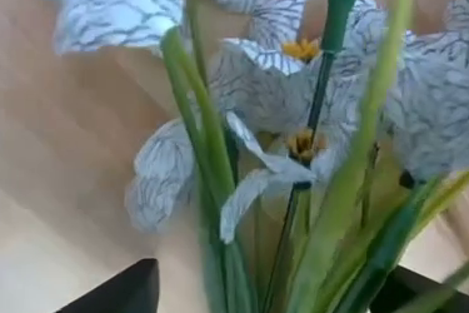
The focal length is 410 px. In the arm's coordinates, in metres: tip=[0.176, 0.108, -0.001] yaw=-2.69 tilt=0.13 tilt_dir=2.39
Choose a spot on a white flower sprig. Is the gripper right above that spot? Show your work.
White flower sprig: at (287, 153)
Going straight down, the gripper lands at: (273, 279)
Offset right in the image ≈ 0.001 m
Offset up in the image ≈ 0.036 m
Image right, in the arm's axes = (cos(yaw), sin(yaw)) = (cos(-2.69), sin(-2.69)) = (-0.900, -0.436)
Image up, in the arm's axes = (-sin(yaw), cos(yaw)) = (0.436, -0.900)
Move = offset right × image right + offset up × image up = 0.001 × (-0.900, -0.436) + 0.036 × (0.436, -0.900) = (0.015, -0.033) m
Target = tip + move = (0.176, 0.108) + (0.015, -0.033) = (0.191, 0.075) m
Distance to move = √(0.015² + (-0.033)²) = 0.036 m
Lined up (within 0.02 m)? 0.036 ≥ 0.02, so no
